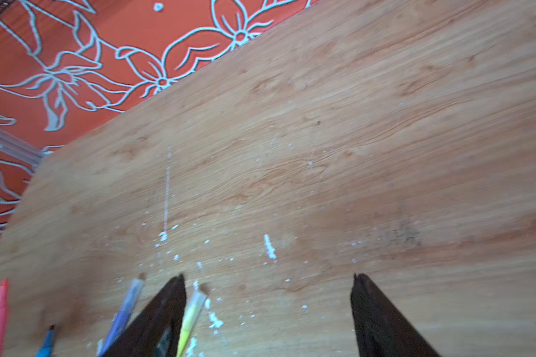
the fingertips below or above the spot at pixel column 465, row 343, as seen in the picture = Above.
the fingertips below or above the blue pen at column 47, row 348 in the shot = Above.
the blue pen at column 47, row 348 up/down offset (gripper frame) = Down 29.9 cm.
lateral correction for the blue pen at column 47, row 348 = Left.
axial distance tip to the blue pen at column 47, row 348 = 12.8 cm.
